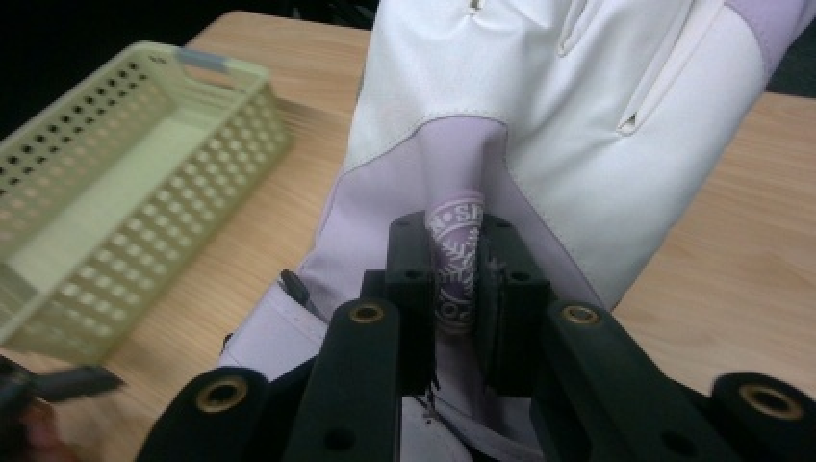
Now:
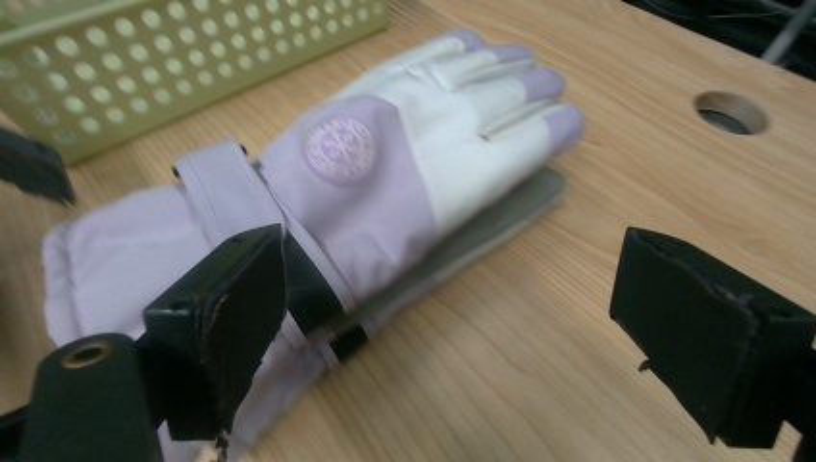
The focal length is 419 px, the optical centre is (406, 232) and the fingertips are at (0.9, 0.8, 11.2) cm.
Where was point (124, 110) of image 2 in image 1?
[123, 308]
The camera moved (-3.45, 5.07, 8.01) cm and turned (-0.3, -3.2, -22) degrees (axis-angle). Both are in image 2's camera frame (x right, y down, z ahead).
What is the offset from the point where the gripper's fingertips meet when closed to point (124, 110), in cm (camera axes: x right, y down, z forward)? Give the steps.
Same point in image 1: (123, 308)
Lens distortion: small
Without the rotation = (123, 308) rotated by (0.3, 3.2, 22) degrees = (148, 200)
Shift in y = 200 - 110 = 90 px
Pixels from centre = 200 - 232 = -32 px
Depth = (focal length * move down - pixels from centre * move ahead) / shift = (419 * 5.07 - (-32) * 8.01) / 90 = (2124.33 - (-256.32)) / 90 = 2380.65 / 90 = 26.5 cm
Right of the camera ≈ -18.1 cm
Down from the camera ≈ -7.7 cm
Offset = (right, down, depth) - fingertips = (-18.1, -7.7, 26.5) - (0.9, 0.8, 11.2) = (-19.0, -8.5, 15.3) cm
Between the fingers? no
